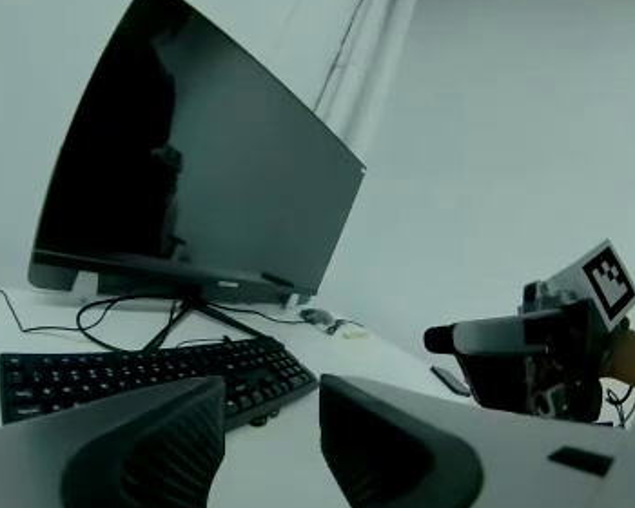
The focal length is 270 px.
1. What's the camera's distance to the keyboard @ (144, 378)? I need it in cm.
roughly 26 cm
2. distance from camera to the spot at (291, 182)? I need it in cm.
roughly 51 cm
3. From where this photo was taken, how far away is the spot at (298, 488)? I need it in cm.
roughly 26 cm
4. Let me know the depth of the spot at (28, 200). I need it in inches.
roughly 12 in
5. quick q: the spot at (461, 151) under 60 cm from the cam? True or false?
false
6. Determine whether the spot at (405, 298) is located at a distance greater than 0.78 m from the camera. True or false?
true
